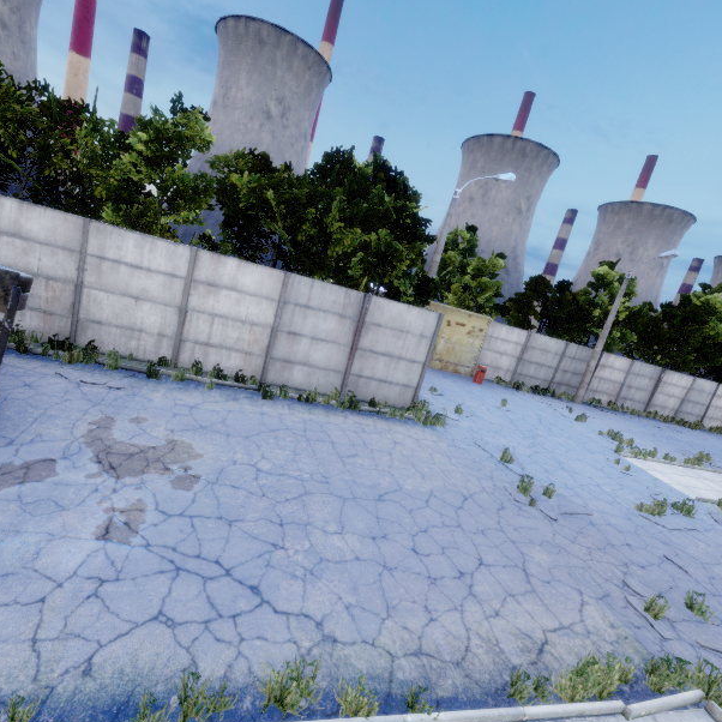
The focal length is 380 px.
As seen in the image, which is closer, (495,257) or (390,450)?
(390,450)

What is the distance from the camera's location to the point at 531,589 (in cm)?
667

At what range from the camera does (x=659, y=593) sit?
7.62m

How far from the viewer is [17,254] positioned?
10.2 meters

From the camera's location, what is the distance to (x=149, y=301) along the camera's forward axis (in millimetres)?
11198

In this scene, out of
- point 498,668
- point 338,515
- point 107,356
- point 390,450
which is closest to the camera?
point 498,668

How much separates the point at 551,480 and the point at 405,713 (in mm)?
9092

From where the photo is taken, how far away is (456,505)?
8.67m

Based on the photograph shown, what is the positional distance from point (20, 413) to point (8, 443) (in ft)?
3.82

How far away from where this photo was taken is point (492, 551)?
7410mm

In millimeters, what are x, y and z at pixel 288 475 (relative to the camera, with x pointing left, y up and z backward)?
(1497, -2346, -7932)

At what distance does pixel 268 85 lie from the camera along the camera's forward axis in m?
73.6

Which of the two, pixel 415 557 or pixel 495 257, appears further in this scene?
pixel 495 257

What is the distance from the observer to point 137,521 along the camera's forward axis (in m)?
5.66

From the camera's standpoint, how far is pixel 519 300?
26928mm

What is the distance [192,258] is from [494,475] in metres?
10.6

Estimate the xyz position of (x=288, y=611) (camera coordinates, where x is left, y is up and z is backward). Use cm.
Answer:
(93, -318, -496)

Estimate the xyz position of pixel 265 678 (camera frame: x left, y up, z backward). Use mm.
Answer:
(1011, -3350, -4126)

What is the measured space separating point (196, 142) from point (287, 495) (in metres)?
11.8

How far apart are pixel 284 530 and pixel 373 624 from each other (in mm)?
1986

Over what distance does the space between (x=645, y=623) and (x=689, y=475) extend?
13235mm

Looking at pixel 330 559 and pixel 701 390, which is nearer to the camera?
pixel 330 559

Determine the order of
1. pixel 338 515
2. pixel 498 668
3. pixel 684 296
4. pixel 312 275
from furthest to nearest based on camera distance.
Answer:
pixel 684 296 → pixel 312 275 → pixel 338 515 → pixel 498 668
